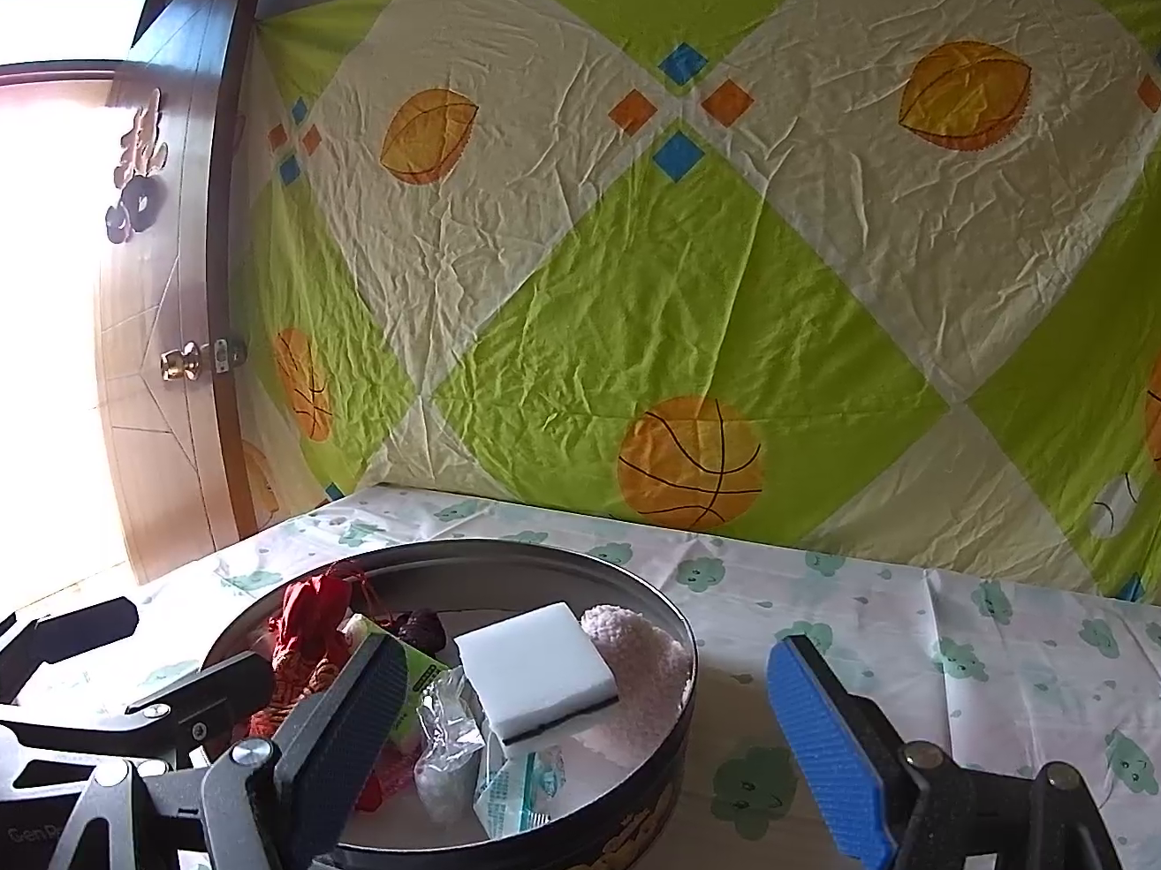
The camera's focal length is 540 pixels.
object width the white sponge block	5.2 centimetres
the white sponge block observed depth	20.7 centimetres
